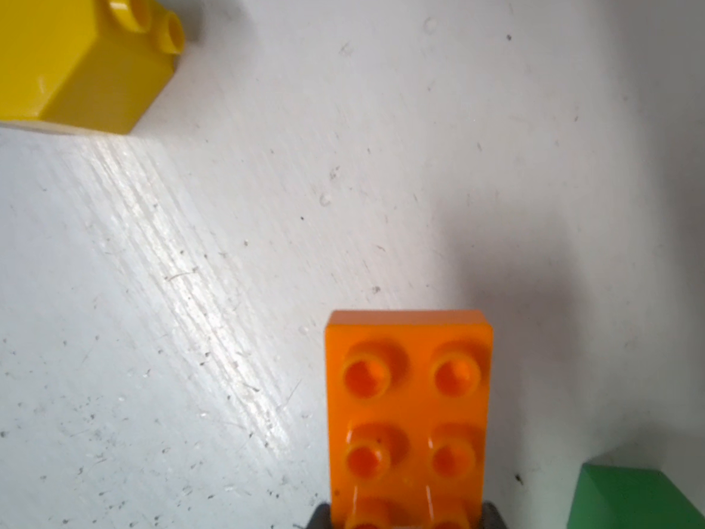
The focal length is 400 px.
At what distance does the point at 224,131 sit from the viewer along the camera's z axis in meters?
0.113

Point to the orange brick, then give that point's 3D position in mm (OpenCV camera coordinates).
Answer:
[409,411], at (11, 26, 74)

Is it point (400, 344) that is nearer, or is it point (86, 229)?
point (400, 344)

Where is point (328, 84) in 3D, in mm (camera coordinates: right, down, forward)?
(-5, -43, 108)

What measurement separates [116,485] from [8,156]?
3.89 inches

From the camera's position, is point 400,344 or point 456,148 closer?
point 400,344

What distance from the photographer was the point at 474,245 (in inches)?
4.43

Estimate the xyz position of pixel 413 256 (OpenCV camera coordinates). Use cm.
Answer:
(1.8, -0.2, 11.5)

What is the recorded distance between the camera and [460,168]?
0.109 meters

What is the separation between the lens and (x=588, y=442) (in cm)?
12.2

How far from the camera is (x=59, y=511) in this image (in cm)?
14.6

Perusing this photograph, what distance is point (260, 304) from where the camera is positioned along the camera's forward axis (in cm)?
12.3

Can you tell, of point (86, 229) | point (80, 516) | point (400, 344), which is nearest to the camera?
point (400, 344)

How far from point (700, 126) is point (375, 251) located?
9.4 centimetres

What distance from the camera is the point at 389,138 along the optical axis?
0.109 metres

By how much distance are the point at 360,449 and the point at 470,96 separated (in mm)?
85

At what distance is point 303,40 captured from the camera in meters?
0.106

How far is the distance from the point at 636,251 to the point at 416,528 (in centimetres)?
9.3
